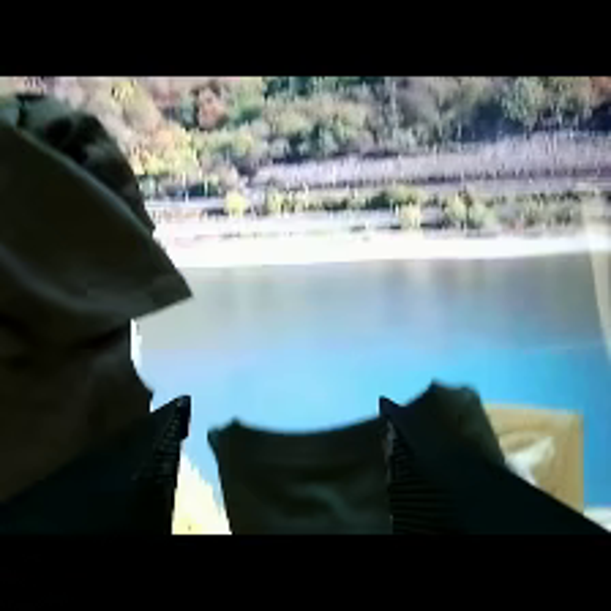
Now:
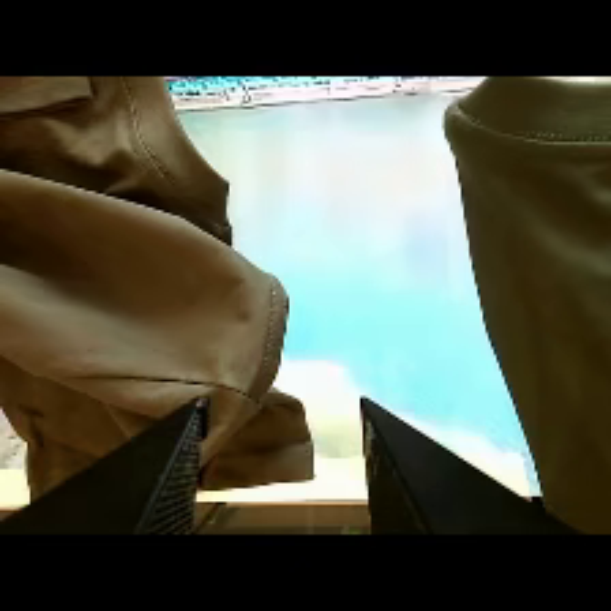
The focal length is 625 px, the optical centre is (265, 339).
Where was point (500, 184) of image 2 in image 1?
[237, 489]
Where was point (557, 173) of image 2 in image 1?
[267, 487]
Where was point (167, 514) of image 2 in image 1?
on the gripper
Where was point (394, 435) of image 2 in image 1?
on the gripper
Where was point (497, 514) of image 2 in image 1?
on the gripper
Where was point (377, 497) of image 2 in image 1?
on the gripper
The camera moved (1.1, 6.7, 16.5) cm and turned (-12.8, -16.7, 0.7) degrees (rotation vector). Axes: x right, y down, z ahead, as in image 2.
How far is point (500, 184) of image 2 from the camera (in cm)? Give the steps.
In image 1: (237, 489)
Lens distortion: small
Without the rotation = (237, 489) rotated by (12.8, 16.7, -0.7) degrees = (422, 347)
Parallax in y = 347 - 184 = 163 px
Pixels from centre = 347 - 339 = 8 px
Depth = (focal length * move down - pixels from centre * move ahead) / parallax = (625 * 6.7 - 8 * 16.5) / 163 = (4187.5 - 132) / 163 = 4055.5 / 163 = 24.9 cm
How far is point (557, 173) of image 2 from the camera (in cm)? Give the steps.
In image 1: (267, 487)
Lens distortion: small
Without the rotation = (267, 487) rotated by (12.8, 16.7, -0.7) degrees = (454, 346)
Parallax in y = 346 - 173 = 173 px
Pixels from centre = 346 - 339 = 7 px
Depth = (focal length * move down - pixels from centre * move ahead) / parallax = (625 * 6.7 - 7 * 16.5) / 173 = (4187.5 - 115.5) / 173 = 4072 / 173 = 23.5 cm
